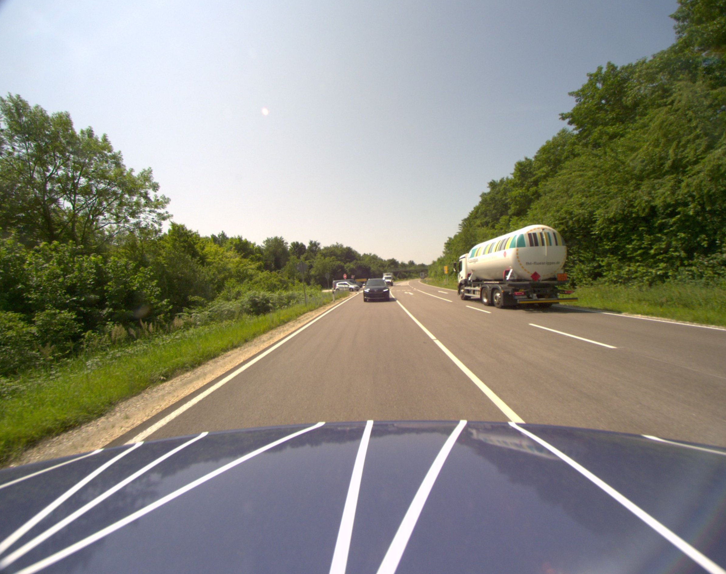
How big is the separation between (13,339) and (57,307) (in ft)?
4.42

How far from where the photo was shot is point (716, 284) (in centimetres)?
1060

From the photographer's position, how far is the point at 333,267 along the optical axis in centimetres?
7395

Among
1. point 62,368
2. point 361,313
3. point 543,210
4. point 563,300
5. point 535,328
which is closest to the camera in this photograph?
point 62,368

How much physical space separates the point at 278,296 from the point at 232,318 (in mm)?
5211

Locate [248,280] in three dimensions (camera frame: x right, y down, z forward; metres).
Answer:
(-9.47, -0.57, 23.12)

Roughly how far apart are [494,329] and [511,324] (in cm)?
112

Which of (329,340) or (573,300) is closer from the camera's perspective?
(329,340)

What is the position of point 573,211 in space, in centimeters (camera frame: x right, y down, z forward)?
(1347, -480, 1715)

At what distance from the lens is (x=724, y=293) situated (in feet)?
31.3

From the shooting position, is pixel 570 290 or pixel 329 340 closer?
pixel 329 340

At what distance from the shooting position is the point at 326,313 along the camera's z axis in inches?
566

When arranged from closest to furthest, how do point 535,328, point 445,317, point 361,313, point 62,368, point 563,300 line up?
point 62,368, point 535,328, point 563,300, point 445,317, point 361,313

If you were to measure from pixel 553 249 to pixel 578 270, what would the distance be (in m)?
1.14

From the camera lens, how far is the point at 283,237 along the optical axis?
75.9 meters

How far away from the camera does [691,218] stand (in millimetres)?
11707

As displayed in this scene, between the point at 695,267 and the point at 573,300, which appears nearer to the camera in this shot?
the point at 573,300

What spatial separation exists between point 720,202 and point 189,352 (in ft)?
67.8

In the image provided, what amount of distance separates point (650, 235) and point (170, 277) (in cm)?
2475

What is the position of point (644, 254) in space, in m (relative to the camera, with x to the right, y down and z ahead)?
(14.58, -1.68, 13.82)

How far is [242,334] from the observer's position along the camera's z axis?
9.09 meters

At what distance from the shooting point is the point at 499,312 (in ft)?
40.9

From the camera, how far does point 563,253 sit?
9314mm
